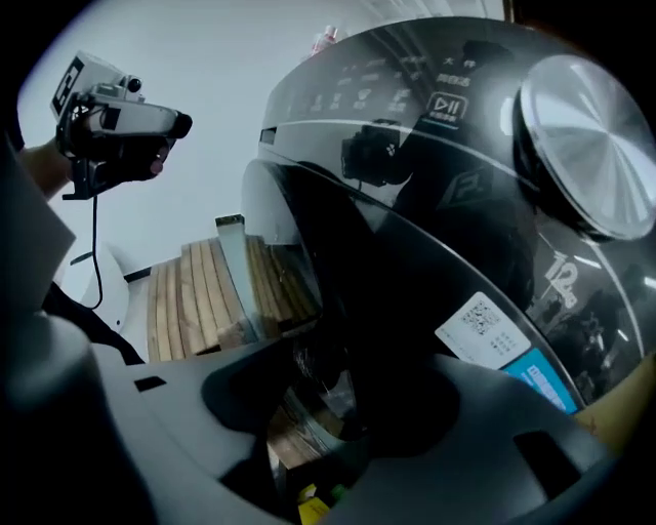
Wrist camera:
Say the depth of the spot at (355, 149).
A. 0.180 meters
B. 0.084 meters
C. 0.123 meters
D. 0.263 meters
B
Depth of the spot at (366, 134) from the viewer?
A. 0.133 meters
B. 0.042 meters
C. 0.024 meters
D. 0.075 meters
D
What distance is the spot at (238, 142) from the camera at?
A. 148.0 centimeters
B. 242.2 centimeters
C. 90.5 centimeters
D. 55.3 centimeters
C
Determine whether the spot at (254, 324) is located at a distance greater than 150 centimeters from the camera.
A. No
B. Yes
A
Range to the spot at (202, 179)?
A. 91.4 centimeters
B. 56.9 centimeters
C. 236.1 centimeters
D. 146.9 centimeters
A
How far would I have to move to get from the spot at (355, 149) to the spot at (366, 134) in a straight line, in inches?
0.5 inches
